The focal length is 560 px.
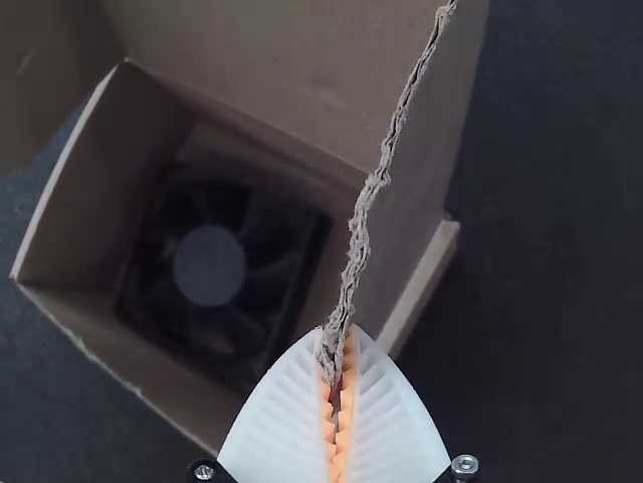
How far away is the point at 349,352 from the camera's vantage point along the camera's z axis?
0.438 ft

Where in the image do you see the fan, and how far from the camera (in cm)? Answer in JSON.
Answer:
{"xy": [216, 277], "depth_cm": 28.1}

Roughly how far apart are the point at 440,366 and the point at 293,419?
0.174 meters

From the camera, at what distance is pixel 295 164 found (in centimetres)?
29.8

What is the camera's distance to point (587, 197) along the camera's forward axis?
0.270 m

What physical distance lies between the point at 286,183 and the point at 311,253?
0.047 metres

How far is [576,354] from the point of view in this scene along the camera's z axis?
262 mm

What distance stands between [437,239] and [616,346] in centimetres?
13.9

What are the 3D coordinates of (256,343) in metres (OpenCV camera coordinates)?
(-0.037, 0.046, 0.278)

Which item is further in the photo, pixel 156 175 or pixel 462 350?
pixel 156 175

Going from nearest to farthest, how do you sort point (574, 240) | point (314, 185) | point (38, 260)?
point (38, 260), point (574, 240), point (314, 185)

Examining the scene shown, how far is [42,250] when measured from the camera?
0.243 metres

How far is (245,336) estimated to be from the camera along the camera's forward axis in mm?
280

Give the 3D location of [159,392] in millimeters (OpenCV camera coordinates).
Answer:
(-76, 62, 231)

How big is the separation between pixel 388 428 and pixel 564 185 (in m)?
0.211

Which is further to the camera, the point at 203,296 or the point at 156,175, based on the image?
the point at 156,175

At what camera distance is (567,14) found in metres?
0.284

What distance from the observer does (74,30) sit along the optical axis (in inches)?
7.76
